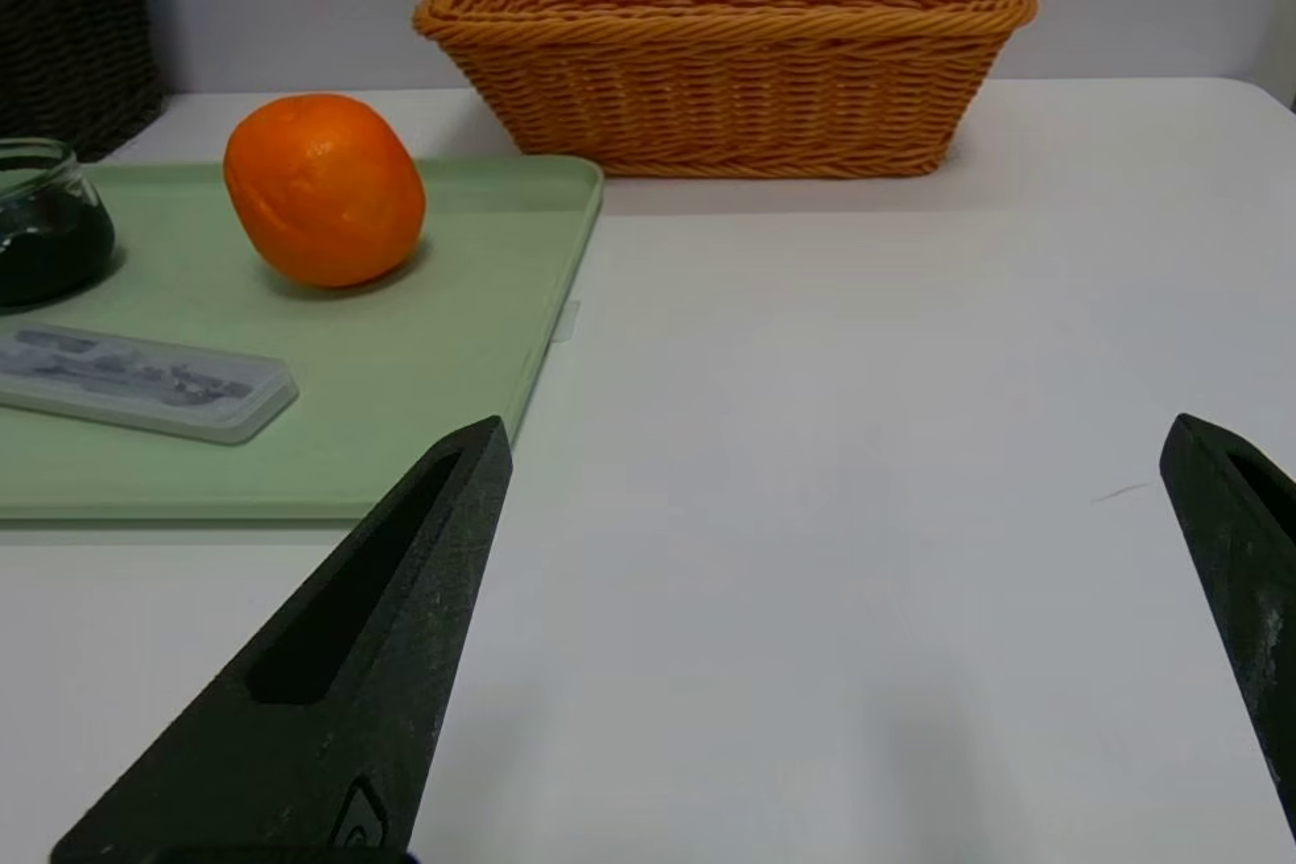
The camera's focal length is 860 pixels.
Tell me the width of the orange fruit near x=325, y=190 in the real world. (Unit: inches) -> 2.8 inches.
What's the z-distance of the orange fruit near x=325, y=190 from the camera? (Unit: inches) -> 13.0 inches.
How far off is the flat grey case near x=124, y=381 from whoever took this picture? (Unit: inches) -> 11.9 inches.
